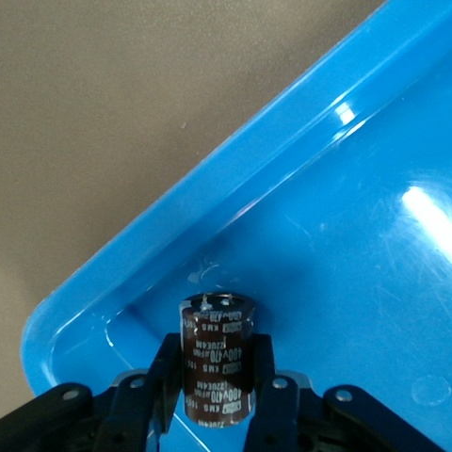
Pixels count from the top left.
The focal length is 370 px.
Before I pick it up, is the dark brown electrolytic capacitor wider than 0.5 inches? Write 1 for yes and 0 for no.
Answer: 1
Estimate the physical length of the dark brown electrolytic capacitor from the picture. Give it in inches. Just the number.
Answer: 2
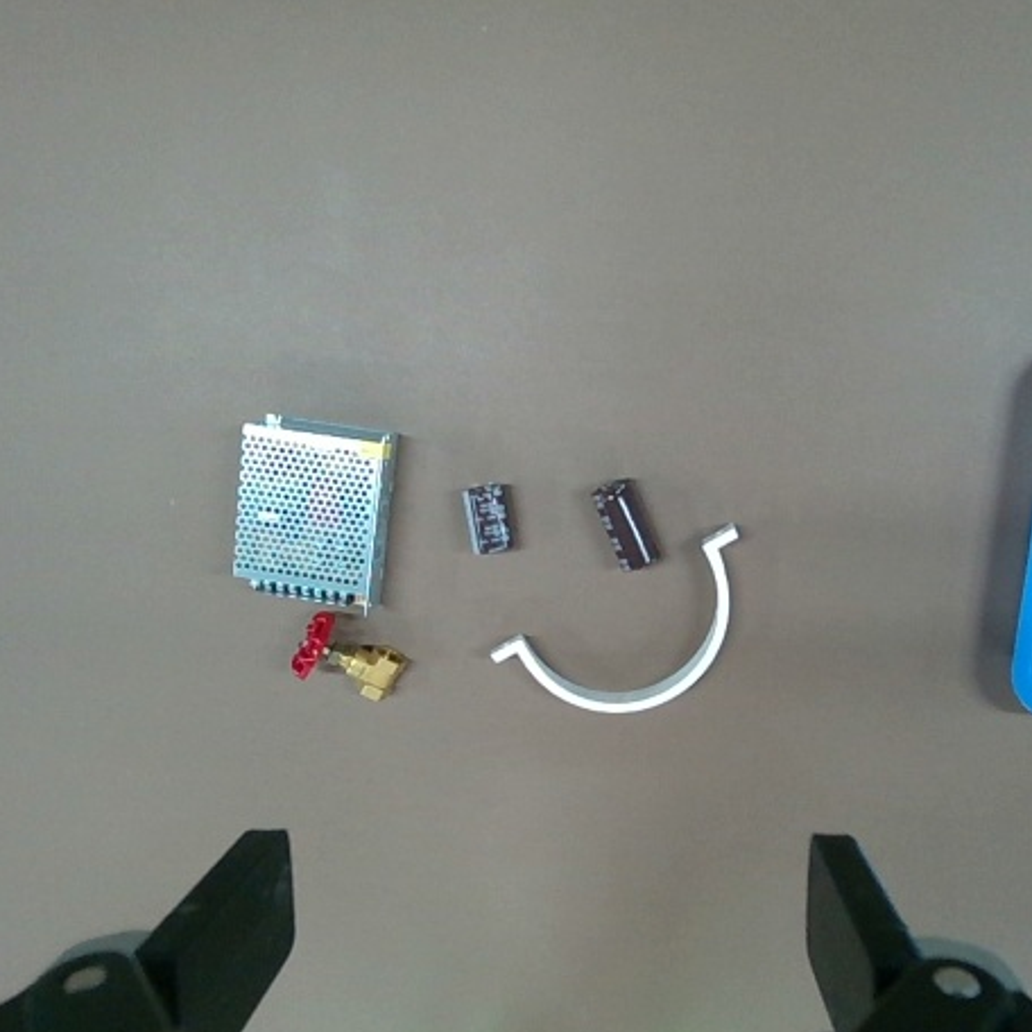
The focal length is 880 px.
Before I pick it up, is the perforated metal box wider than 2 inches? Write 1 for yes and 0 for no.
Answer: 1
